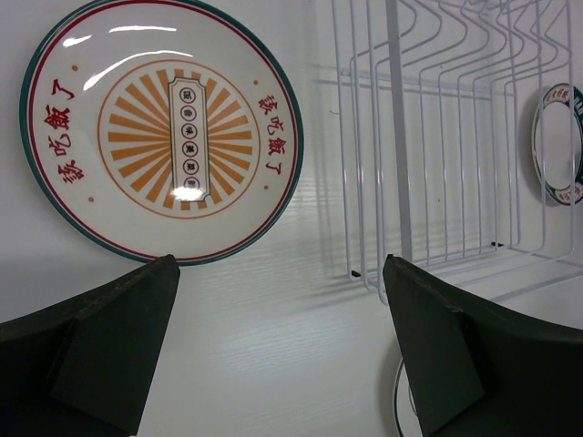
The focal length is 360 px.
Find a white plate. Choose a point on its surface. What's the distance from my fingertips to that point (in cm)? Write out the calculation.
Where the fingertips would meet: at (278, 263), depth ≈ 14.9 cm
White plate: at (160, 122), depth ≈ 27.2 cm
Ahead = object depth - fingertip depth = 27.2 - 14.9 = 12.3 cm
Right of the fingertips ≈ -9.6 cm
Down from the fingertips ≈ -9.2 cm
Total distance = √(ahead² + right² + down²) = √(12.3² + (-9.6)² + (-9.2)²) = 18.1 cm
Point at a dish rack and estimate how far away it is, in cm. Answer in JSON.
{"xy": [444, 79], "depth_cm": 42.3}
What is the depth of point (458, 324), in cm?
8.0
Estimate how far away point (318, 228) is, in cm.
34.5
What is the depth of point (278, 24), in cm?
32.2
